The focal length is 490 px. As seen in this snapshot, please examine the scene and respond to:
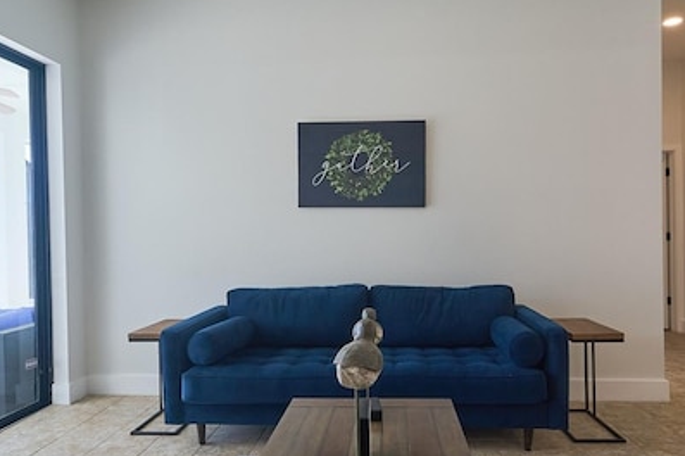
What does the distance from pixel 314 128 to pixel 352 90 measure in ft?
1.27

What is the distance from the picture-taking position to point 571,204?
3347 mm

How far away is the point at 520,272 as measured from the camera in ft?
11.1

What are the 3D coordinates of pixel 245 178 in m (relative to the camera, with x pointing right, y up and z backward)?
(-0.69, 0.36, -3.63)

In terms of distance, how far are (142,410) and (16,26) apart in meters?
2.58

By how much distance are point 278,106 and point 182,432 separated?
7.36 feet

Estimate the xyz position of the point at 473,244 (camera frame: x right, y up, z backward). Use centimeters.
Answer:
(94, -11, -344)

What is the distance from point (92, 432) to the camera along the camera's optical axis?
3.04m

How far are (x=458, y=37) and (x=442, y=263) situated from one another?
1610 millimetres

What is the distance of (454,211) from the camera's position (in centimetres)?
345

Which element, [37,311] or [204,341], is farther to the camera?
[37,311]

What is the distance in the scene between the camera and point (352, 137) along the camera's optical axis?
3.50 m

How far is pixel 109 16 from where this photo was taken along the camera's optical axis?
3747 mm

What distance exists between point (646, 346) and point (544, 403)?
1.23 meters

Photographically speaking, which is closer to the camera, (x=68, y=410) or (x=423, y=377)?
(x=423, y=377)

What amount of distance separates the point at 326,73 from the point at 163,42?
4.10 feet

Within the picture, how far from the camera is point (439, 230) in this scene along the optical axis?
11.4ft

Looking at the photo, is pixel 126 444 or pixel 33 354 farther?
pixel 33 354

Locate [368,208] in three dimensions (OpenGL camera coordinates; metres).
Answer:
(0.20, 0.14, -3.52)

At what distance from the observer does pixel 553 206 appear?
3368 mm

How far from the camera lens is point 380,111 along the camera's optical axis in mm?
3497
